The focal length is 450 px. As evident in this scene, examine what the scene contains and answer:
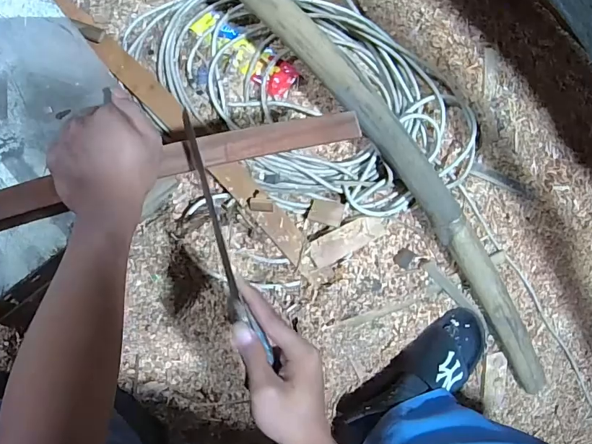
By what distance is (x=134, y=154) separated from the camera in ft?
1.175

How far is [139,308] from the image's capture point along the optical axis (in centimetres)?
60.4

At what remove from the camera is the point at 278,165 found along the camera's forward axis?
0.619 m

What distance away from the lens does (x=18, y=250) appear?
375 millimetres

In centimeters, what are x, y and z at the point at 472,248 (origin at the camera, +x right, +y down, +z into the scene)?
(25.1, 3.0, 59.3)

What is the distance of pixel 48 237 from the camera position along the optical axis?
15.20 inches

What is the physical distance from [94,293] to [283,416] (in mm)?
189

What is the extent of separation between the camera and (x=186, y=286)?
609 mm

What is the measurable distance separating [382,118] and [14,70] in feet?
1.415

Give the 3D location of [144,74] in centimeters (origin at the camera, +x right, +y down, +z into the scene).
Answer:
(-20.5, -21.7, 58.9)

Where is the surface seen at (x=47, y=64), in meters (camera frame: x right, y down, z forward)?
(-0.247, -0.175, 0.393)

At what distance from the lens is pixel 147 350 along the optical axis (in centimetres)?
60.7

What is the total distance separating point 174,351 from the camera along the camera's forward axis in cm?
61.1

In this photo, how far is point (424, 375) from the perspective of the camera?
0.605 m
